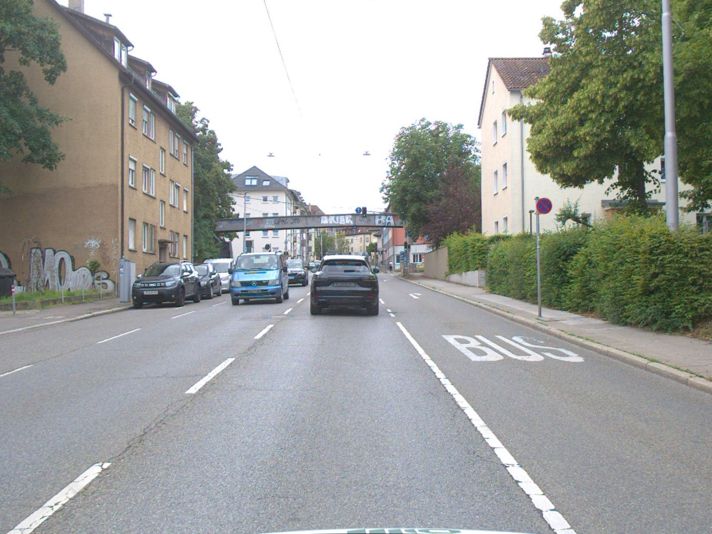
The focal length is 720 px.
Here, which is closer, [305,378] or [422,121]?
[305,378]

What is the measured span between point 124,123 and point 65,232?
17.9ft

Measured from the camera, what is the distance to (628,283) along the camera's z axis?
50.4 ft

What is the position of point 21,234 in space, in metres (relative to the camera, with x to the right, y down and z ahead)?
(-14.98, -1.41, 32.43)

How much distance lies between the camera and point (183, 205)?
4492 cm

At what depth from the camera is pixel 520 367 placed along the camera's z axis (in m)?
10.4

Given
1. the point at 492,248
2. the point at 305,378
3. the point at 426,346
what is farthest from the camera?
the point at 492,248

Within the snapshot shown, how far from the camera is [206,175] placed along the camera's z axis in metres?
58.9

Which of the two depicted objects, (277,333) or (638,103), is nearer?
(277,333)

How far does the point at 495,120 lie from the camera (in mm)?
43775

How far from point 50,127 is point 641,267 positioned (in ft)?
89.5

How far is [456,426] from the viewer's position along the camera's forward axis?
21.7 ft

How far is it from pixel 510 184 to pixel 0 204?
25.6m

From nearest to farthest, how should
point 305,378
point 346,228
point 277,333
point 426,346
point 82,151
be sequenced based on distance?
1. point 305,378
2. point 426,346
3. point 277,333
4. point 82,151
5. point 346,228

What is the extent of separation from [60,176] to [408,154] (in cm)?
2997

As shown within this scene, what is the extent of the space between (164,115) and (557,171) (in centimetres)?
2428

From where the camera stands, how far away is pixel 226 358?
11287 millimetres

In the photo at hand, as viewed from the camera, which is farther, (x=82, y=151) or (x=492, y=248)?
(x=82, y=151)

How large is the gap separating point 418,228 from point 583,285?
3866cm

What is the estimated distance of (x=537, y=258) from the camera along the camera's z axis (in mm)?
22372

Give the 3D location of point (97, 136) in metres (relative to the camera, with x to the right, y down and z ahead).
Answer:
(-11.65, -5.59, 32.58)

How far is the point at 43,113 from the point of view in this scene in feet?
94.9

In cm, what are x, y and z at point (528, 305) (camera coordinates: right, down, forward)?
(536, 114, 2224)
